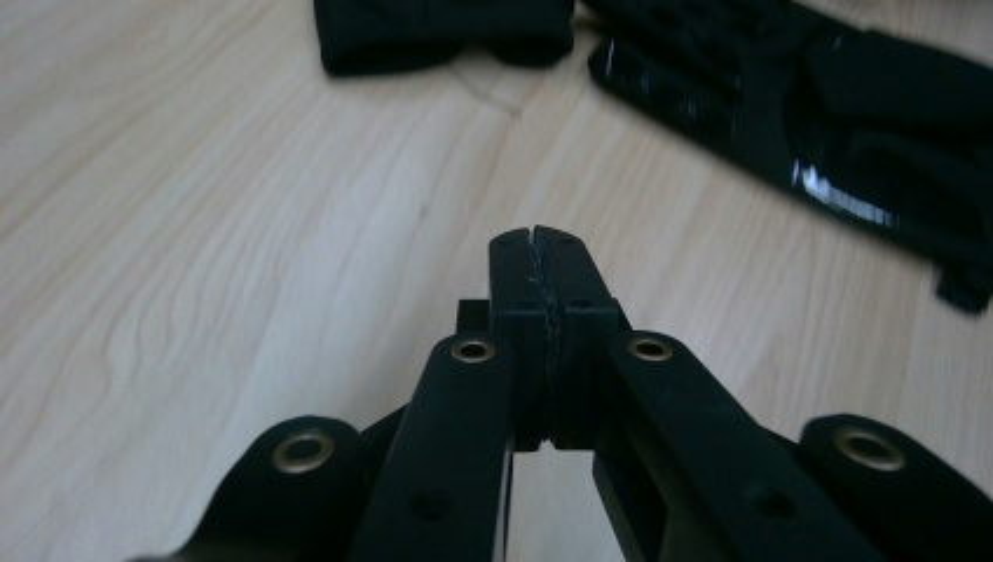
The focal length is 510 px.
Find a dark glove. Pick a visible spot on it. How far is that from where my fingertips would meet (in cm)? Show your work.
Where the fingertips would meet: pixel (519, 259), depth ≈ 10.8 cm
Dark glove: pixel (385, 36), depth ≈ 17.0 cm
Forward = object depth − fingertip depth = 17.0 − 10.8 = 6.2 cm
Right of the fingertips ≈ -4.2 cm
Down from the fingertips ≈ -7.8 cm
Total distance = √(forward² + right² + down²) = √(6.2² + (-4.2)² + (-7.8)²) = 10.8 cm
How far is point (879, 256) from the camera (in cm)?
17.1
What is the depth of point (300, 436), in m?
0.062
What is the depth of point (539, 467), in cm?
13.1
